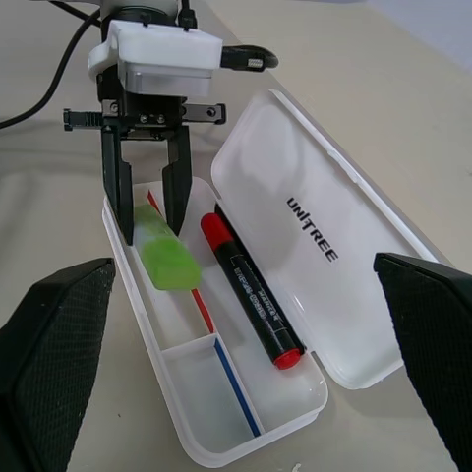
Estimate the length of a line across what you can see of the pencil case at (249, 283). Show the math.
Actual size: about 15.8 cm
Edges: (147, 351), (380, 197)
Size in pixels = sqrt((380 - 147)^2 + (351 - 197)^2) = 279 px
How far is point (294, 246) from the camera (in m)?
0.25
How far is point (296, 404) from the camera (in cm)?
22.3
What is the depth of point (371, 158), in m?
0.42
